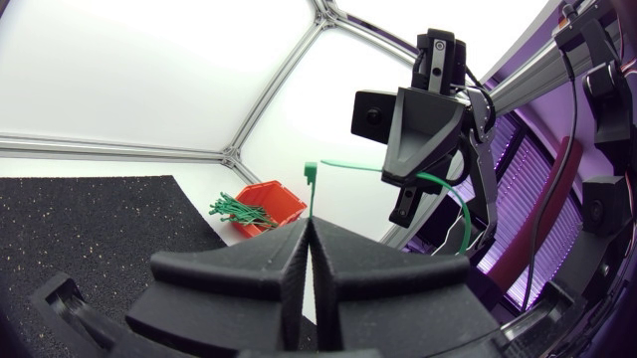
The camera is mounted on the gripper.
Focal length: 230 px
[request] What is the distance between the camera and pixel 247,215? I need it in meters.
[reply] 0.561 meters
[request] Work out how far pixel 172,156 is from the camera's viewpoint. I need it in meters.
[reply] 0.646 meters
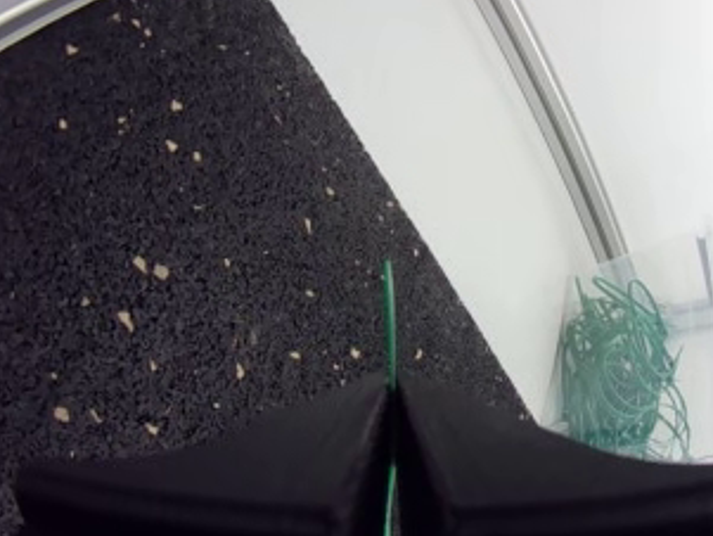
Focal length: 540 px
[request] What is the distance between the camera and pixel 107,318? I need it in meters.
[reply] 0.163 meters
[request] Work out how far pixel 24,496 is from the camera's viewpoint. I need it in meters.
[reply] 0.039 meters
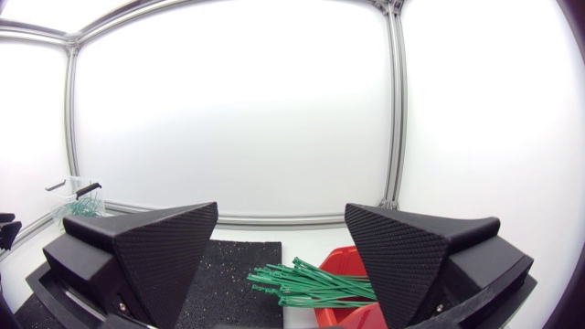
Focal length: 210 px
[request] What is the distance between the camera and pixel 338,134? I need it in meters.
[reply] 0.615 meters
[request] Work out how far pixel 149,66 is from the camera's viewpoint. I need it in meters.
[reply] 0.551 meters
